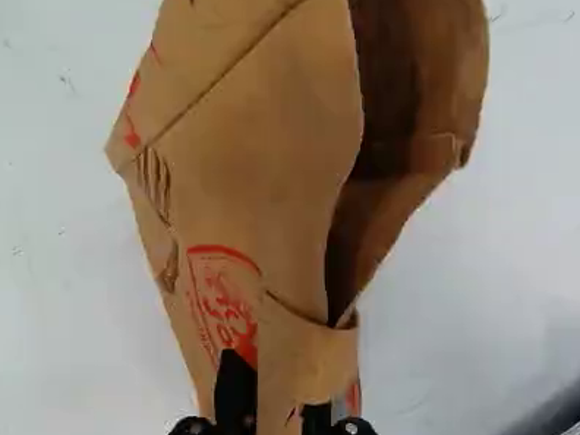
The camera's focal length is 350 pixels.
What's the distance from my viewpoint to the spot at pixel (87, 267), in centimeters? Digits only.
36.5

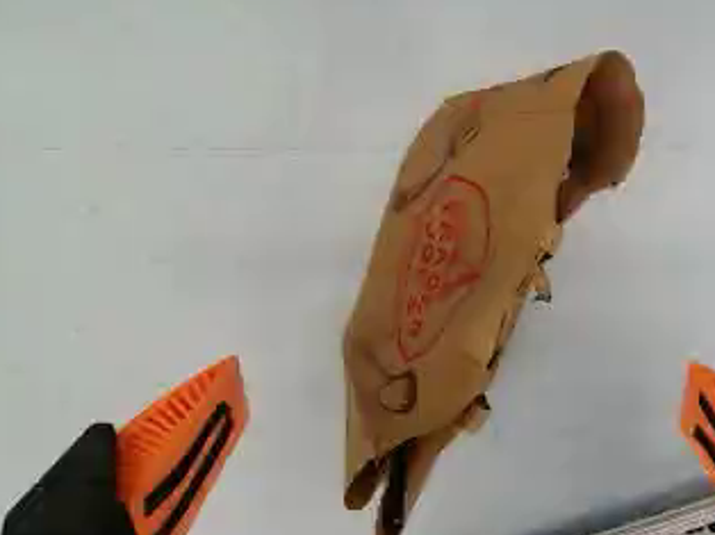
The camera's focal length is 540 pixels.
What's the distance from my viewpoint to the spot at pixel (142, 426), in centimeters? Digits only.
15.3

